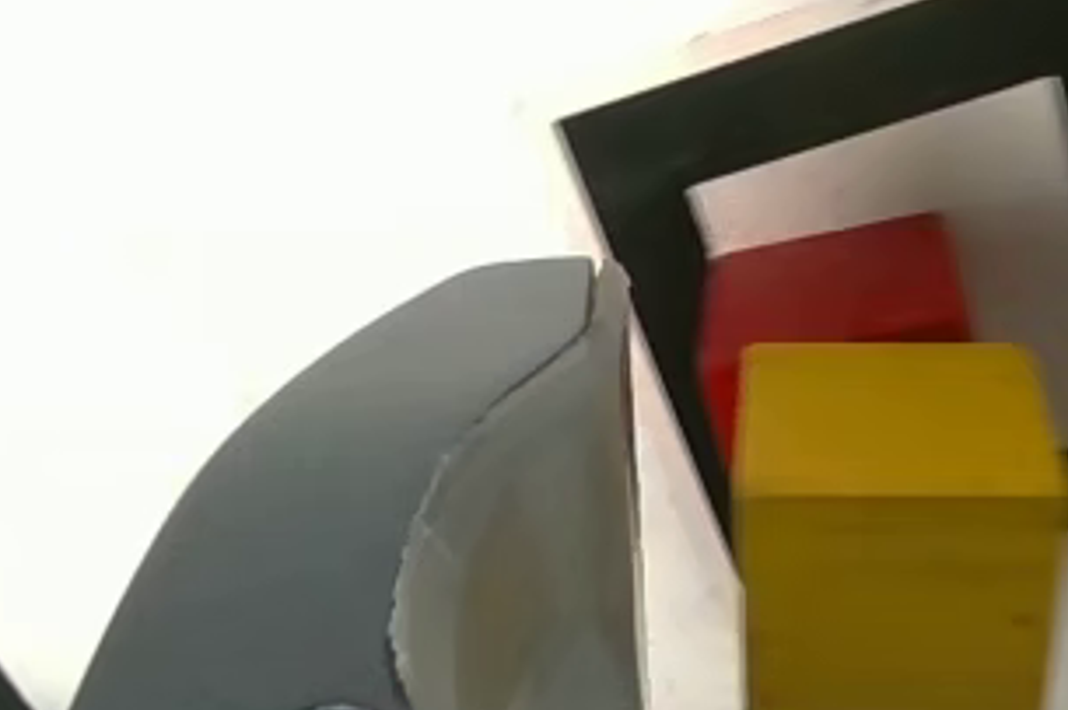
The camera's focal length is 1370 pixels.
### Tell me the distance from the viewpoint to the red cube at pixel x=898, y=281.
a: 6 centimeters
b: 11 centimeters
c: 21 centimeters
c: 21 centimeters

